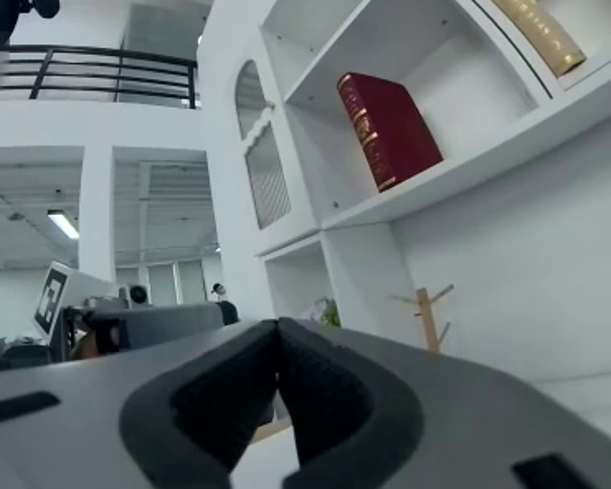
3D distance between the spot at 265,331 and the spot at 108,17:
4.189m
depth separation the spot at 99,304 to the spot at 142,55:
1.663m
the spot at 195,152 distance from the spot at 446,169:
2.044m
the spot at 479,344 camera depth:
0.484m
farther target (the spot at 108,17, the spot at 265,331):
The spot at 108,17
